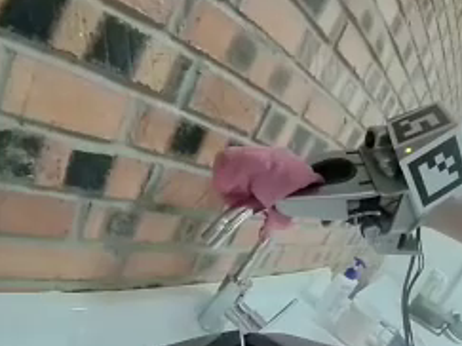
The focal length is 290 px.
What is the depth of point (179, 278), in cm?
43.9
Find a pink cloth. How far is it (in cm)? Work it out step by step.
Position in the image: (248, 177)
Edges: (239, 207), (287, 150)
Span in the image = √((287 − 239)² + (207 − 150)²) = 75 px
Actual span ≈ 7.9 cm
Distance = focal length × actual span / span in the image = 290 × 7.9 / 75 = 30.5 cm
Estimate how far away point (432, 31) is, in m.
0.61
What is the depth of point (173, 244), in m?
0.39
